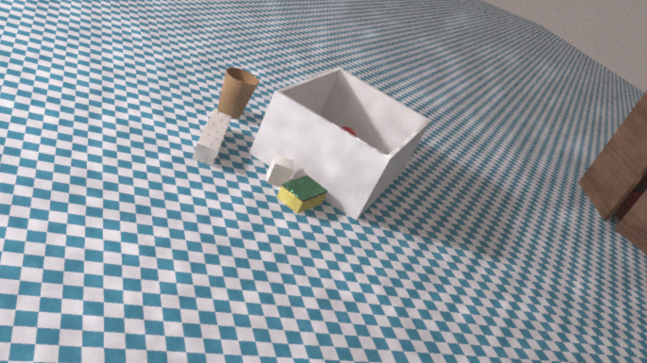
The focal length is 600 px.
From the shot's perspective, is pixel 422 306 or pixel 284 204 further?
pixel 284 204

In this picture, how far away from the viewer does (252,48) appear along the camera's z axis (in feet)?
6.762

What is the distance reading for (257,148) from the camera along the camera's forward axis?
1401 millimetres

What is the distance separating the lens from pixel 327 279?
3.683ft

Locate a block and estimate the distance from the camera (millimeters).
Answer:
(280, 171), 1318 millimeters

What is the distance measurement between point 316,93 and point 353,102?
0.135m

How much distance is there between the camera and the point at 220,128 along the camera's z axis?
1.366m

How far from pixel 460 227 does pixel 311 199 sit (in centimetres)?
47.2

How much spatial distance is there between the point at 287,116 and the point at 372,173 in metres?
0.231

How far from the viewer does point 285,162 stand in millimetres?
1331

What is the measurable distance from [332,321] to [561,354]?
0.538 metres

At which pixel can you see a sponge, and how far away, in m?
(301, 193), 1.276 m

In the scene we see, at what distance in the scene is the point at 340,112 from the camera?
1.718 meters

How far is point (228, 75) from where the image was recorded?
147.5 centimetres

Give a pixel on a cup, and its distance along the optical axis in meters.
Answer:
(236, 91), 1.482 meters

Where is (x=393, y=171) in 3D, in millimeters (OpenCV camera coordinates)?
(173, -26, 1483)

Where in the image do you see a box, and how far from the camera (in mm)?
(212, 138), 1311 mm

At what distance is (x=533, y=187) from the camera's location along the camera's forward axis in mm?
2064

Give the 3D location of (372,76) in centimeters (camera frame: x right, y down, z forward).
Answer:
(19.4, -41.5, 237.7)

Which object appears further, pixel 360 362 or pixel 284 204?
pixel 284 204
